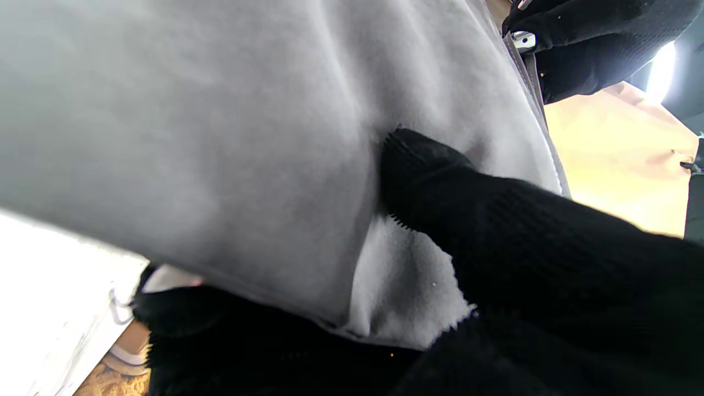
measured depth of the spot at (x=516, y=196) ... 6.5 centimetres
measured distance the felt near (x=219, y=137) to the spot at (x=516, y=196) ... 6.8 centimetres
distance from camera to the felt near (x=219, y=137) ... 6.9 centimetres
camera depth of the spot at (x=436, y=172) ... 8.5 centimetres
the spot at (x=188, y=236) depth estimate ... 6.2 centimetres
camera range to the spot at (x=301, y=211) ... 7.9 centimetres
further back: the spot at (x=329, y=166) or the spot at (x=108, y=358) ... the spot at (x=108, y=358)
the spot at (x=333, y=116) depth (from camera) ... 8.7 centimetres
